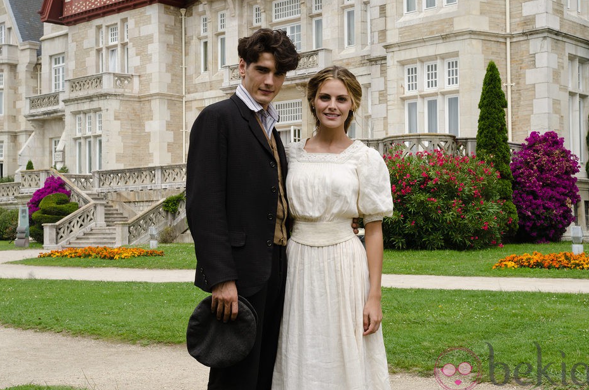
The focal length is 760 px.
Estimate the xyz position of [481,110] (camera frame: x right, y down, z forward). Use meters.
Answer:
(4.51, -2.05, 18.24)

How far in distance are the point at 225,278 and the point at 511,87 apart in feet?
57.8

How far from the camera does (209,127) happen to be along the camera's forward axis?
3.99 meters

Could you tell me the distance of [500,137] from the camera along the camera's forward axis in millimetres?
18049

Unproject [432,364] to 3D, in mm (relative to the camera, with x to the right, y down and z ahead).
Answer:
(1150, 1417, 6312)

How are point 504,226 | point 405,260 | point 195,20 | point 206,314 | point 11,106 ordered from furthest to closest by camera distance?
point 11,106, point 195,20, point 504,226, point 405,260, point 206,314

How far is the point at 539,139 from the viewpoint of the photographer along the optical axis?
1887cm

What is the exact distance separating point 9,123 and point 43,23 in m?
5.49

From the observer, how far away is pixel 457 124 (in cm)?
2033

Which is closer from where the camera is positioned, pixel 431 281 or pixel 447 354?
pixel 447 354

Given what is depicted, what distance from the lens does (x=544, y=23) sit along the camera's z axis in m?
19.4

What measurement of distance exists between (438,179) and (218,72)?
14.5 m

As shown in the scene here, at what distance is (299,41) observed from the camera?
2664 cm

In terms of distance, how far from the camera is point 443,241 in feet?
55.4

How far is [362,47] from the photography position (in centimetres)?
2382

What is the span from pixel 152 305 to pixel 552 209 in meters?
11.7

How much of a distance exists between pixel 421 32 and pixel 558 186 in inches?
218

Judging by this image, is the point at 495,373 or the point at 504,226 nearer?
the point at 495,373

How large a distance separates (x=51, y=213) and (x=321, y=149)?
22.5 meters

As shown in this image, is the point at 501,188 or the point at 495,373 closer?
the point at 495,373

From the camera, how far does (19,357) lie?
7339 millimetres

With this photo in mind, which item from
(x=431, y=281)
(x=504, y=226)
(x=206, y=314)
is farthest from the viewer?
(x=504, y=226)

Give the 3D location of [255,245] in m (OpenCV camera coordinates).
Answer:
(-0.20, 0.26, 3.95)
